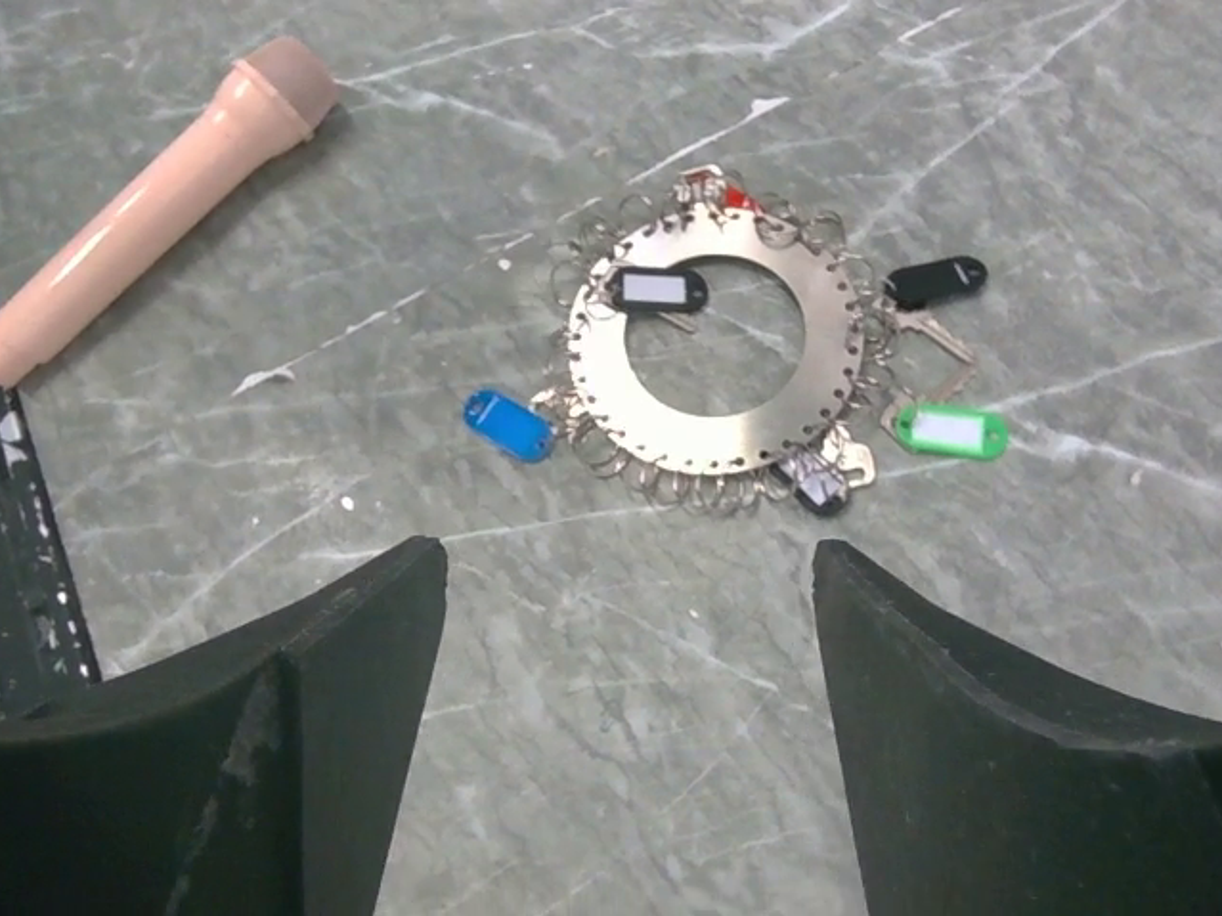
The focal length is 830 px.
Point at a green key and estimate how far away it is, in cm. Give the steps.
Pixel: (947, 431)
Endpoints: (889, 424), (1007, 437)
Apparent size = √((1007 - 889)² + (437 - 424)²) = 119 px
True size ≈ 5.2 cm
Distance = focal length × true size / apparent size = 830 × 5.2 / 119 = 36.3 cm
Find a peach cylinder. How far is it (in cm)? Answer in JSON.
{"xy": [146, 203], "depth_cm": 42.2}
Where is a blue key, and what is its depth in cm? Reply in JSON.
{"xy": [509, 423], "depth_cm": 39.2}
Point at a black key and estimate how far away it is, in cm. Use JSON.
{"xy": [936, 283], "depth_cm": 39.4}
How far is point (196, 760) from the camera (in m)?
0.071
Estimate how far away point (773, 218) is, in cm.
41.4
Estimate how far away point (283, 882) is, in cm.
8.8
